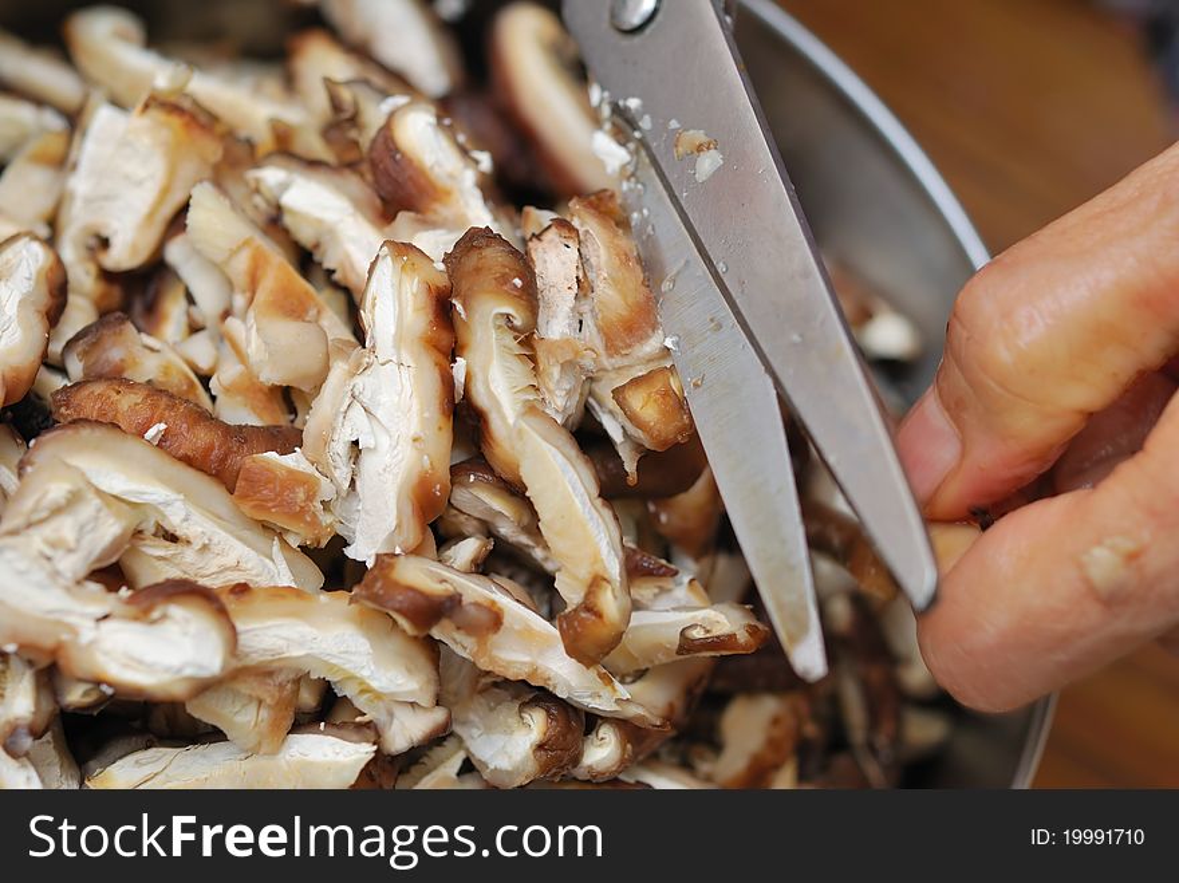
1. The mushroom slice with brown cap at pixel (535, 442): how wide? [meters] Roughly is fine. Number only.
0.01
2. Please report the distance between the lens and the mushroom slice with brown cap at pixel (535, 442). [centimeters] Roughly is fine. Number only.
21
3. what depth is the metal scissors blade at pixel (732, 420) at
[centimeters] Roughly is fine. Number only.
21
